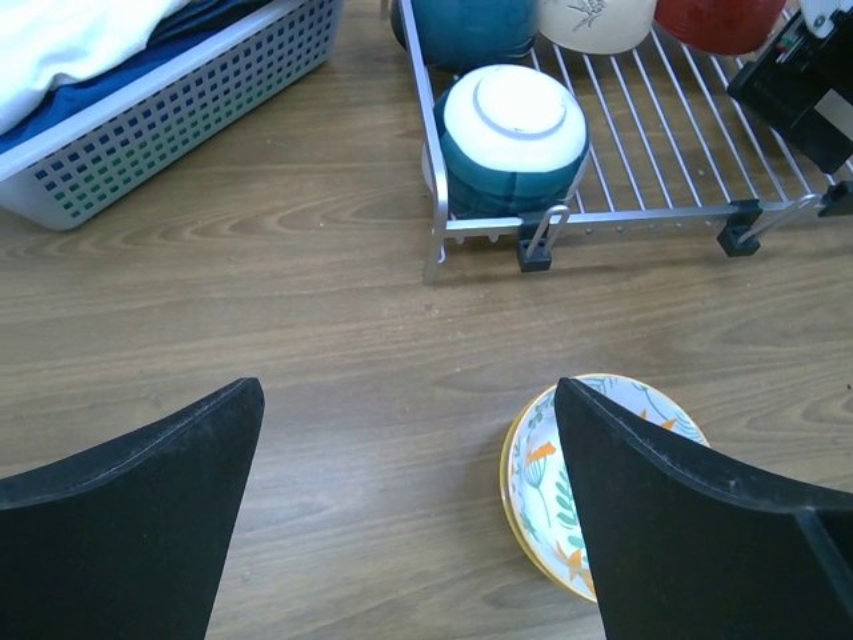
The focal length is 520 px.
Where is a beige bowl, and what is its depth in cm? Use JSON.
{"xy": [605, 27], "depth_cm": 42.3}
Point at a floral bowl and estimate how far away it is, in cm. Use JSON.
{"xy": [535, 479], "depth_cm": 31.1}
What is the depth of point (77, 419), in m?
0.330
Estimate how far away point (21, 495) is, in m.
0.070
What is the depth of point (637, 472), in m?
0.093
